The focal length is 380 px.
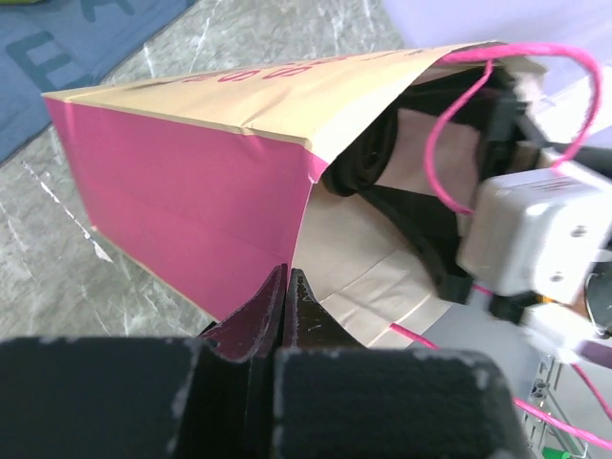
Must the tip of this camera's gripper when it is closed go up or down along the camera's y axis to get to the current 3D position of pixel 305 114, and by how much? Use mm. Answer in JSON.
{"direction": "up", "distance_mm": 59}

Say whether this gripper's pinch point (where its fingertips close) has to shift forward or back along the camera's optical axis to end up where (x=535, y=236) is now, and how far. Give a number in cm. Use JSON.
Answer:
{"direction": "back", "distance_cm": 2.2}

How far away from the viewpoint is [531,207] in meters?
0.124

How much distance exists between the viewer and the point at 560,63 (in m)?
0.577

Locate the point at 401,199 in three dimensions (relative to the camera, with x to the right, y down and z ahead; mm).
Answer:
(73, -25, 282)

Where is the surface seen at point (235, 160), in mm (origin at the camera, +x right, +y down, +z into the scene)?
(-27, -28, 144)

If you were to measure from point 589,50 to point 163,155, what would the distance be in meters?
0.652

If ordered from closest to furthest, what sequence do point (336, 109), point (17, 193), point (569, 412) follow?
point (336, 109)
point (17, 193)
point (569, 412)

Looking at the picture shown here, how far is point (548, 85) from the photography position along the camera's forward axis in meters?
0.601

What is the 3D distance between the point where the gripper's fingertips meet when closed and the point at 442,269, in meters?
0.113

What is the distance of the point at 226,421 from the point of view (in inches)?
1.99

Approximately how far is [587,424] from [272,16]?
3.055ft

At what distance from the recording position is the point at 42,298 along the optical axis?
0.296 m

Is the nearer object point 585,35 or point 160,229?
point 160,229

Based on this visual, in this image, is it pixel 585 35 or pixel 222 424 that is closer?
pixel 222 424

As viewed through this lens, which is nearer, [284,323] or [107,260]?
[284,323]

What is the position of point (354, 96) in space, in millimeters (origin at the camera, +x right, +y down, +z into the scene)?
(17, -48, 131)

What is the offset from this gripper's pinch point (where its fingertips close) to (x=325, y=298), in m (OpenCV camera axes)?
(0.021, 0.030, 0.119)

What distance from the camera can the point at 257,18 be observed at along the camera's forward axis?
0.477 metres

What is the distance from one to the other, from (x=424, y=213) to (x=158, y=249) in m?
0.182

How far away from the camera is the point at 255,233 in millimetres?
155

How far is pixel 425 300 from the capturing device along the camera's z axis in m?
0.245

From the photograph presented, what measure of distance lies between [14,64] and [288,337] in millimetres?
371

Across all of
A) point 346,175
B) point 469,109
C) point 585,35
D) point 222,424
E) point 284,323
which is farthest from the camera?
point 585,35

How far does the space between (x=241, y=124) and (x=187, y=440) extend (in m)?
0.116

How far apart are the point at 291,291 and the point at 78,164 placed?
24.4cm

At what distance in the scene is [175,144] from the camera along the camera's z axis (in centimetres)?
17.0
